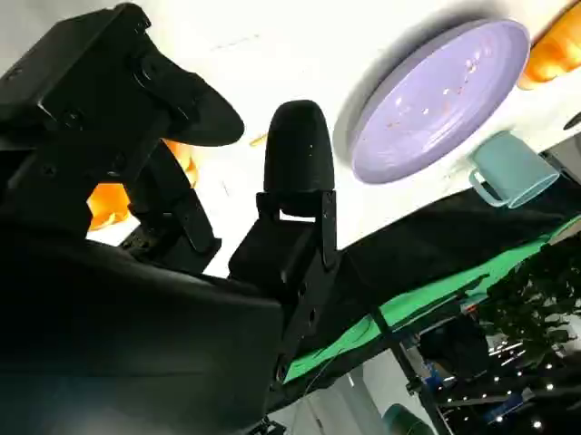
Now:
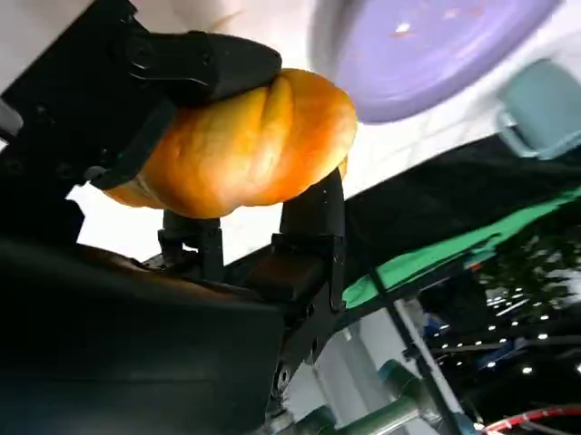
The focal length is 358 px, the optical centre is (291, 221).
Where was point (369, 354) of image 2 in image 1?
[373, 401]
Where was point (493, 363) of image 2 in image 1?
[501, 418]
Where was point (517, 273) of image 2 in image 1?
[516, 318]
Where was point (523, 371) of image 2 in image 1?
[532, 425]
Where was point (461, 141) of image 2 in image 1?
[444, 195]
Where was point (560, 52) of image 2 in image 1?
[514, 126]
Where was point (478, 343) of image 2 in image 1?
[484, 396]
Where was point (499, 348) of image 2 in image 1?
[505, 401]
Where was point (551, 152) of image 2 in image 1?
[513, 203]
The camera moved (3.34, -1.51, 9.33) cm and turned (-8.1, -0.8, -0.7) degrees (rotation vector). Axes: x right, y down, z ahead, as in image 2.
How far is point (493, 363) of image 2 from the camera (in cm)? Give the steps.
Same point in image 1: (501, 418)
Lens distortion: small
Without the rotation = (501, 418) rotated by (8.1, 0.8, 0.7) degrees = (492, 360)
Disparity in y = 360 - 363 = -3 px, too small to triangulate
Depth ≈ 550.5 cm
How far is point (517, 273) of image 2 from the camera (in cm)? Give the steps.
Same point in image 1: (516, 318)
Lens distortion: small
Without the rotation = (516, 318) rotated by (8.1, 0.8, 0.7) degrees = (516, 269)
Disparity in y = 269 - 273 = -4 px, too small to triangulate
Depth ≈ 340.7 cm
